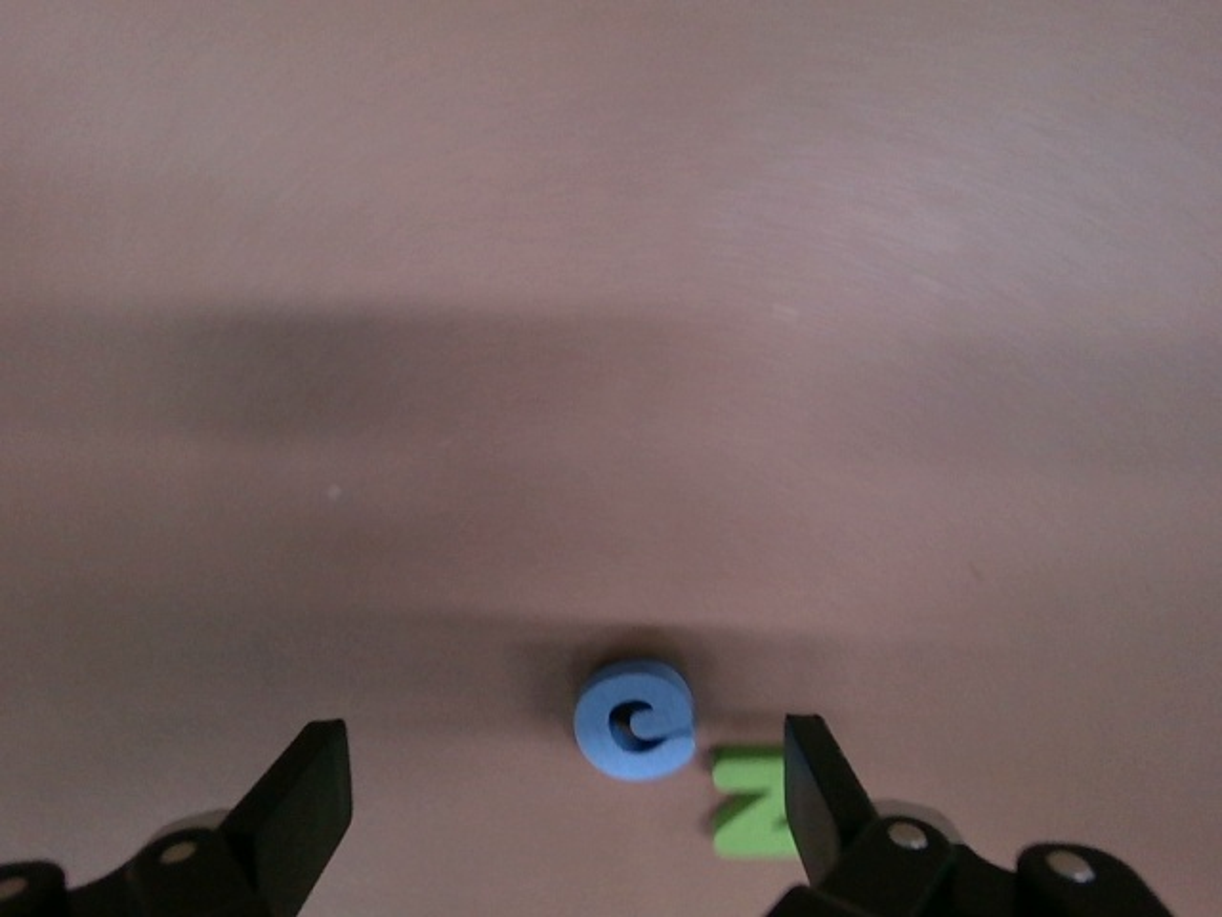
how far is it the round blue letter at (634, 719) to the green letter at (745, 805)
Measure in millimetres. 40 millimetres
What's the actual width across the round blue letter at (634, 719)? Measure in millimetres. 32 millimetres
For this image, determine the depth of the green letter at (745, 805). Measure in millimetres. 197 millimetres
